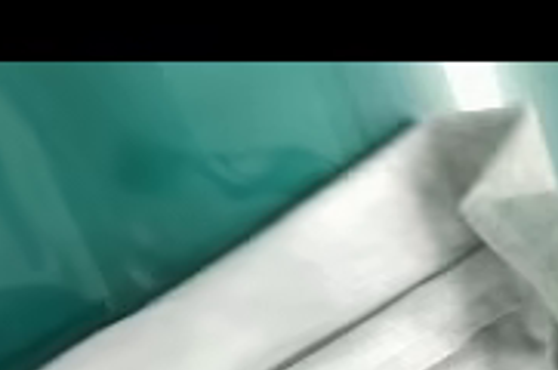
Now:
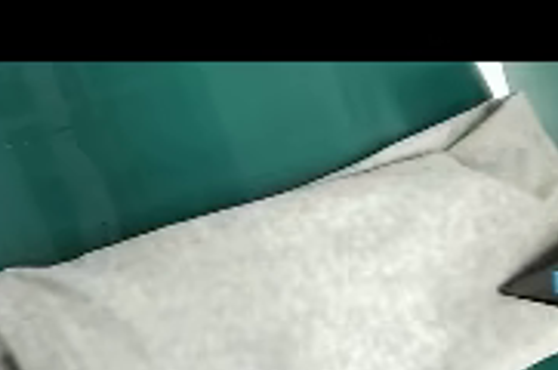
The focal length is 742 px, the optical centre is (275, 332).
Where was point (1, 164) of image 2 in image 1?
out of view
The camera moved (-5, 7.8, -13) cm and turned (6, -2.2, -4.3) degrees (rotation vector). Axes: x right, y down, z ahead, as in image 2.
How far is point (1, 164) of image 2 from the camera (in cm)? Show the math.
Same point in image 1: out of view, so can't triangulate
Depth by eye ≈ 29.8 cm
